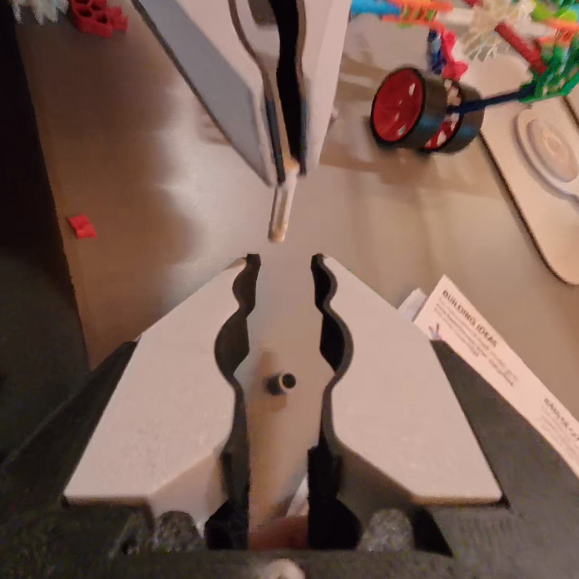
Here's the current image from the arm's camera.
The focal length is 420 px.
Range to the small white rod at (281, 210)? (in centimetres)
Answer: approximately 12.3 cm
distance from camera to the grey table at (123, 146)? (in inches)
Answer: approximately 6.9 in
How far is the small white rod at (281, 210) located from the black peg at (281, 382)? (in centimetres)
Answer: approximately 6.9 cm
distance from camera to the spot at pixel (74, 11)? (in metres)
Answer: approximately 0.178 m
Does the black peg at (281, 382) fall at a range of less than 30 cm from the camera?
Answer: yep
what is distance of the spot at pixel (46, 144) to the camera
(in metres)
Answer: approximately 0.158 m
